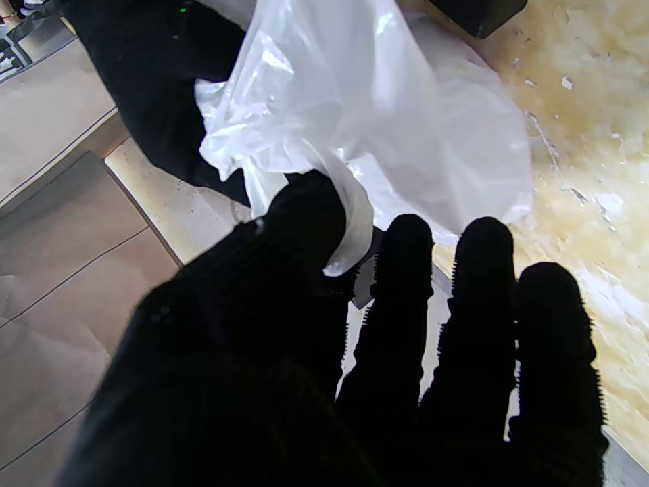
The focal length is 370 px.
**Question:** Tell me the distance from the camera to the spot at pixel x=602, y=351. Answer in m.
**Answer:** About 0.326 m from the camera.

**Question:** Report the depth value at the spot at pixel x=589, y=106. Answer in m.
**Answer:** It's 0.178 m away.

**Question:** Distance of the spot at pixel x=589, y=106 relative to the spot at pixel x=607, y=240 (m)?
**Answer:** It comes to 0.099 m.

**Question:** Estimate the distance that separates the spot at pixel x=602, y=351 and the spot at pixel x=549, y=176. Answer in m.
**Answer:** Straight line: 0.206 m.

